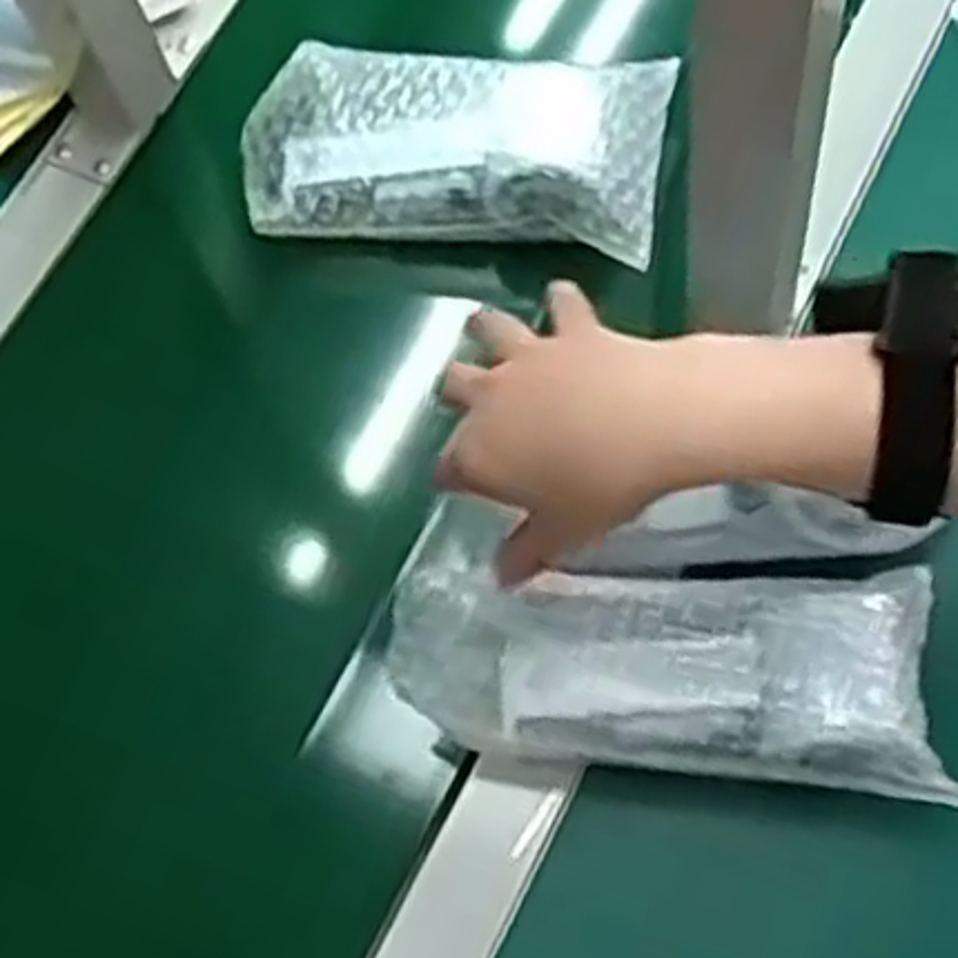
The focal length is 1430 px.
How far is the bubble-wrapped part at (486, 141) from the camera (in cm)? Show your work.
Edge pixels: (242, 128), (659, 164)
Actual span ≈ 19.7 cm
Span in the image = √((659 - 242)² + (164 - 128)²) = 419 px
Distance from the camera = focal length × actual span / span in the image = 1430 × 19.7 / 419 = 67.2 cm
